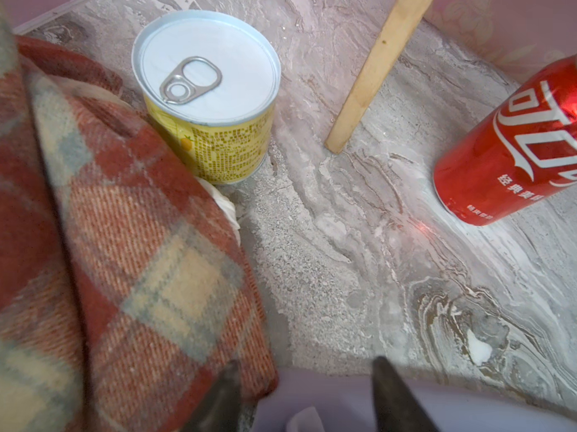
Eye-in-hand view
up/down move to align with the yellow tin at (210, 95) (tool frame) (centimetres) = up: 7.2
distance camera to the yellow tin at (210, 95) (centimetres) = 14.4
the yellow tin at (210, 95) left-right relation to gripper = left
